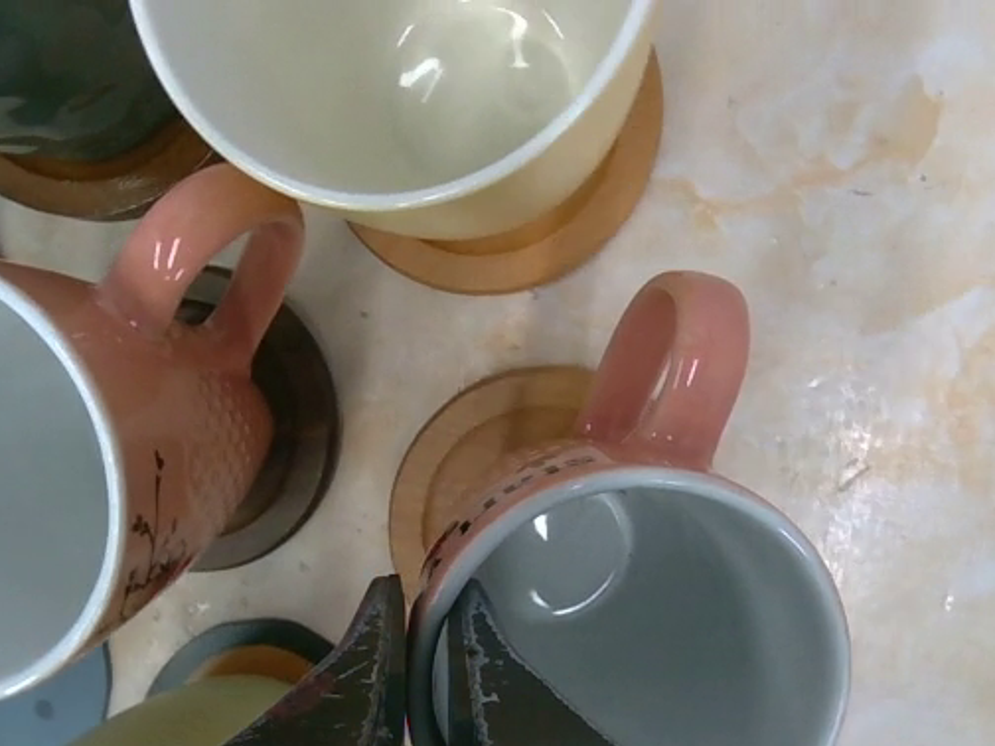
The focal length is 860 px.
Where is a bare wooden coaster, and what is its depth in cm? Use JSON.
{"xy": [470, 445], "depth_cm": 23.5}
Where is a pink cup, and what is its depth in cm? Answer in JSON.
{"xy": [668, 652], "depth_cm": 16.7}
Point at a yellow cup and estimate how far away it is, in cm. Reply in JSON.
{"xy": [411, 79], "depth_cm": 22.8}
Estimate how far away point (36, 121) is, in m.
0.197
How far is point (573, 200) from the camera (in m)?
0.217
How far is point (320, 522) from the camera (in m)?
0.252
